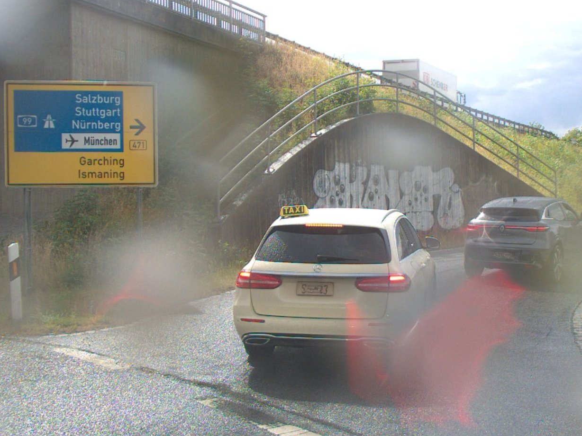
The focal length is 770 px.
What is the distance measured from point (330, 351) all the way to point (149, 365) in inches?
75.4

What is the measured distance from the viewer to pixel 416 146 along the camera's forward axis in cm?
2319

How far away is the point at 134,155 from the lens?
14.0m

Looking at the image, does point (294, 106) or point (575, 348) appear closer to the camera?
point (575, 348)

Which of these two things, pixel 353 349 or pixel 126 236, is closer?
pixel 353 349

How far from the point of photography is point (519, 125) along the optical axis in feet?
202

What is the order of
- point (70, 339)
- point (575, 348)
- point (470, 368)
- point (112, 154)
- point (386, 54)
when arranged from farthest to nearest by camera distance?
point (386, 54), point (112, 154), point (70, 339), point (575, 348), point (470, 368)

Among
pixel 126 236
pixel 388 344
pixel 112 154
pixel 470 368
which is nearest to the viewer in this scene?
pixel 388 344

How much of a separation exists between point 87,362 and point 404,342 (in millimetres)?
3343

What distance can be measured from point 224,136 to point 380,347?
14.3 meters

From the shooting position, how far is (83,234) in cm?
1715

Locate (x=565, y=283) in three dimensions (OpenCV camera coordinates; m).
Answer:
(5.00, 1.15, 13.62)

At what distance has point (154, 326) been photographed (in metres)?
9.98

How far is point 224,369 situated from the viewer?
6924 millimetres

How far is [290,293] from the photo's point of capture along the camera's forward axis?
21.6 ft

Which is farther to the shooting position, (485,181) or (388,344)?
(485,181)

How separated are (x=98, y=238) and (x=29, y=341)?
7.31 m

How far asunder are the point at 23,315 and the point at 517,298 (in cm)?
809

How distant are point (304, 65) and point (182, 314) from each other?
53.6 feet

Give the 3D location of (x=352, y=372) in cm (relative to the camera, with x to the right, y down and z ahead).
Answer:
(54, 129, 668)

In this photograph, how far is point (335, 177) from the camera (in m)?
20.6

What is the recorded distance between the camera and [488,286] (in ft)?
43.9

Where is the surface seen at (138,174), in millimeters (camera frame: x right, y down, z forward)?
(-2711, -734, 14013)
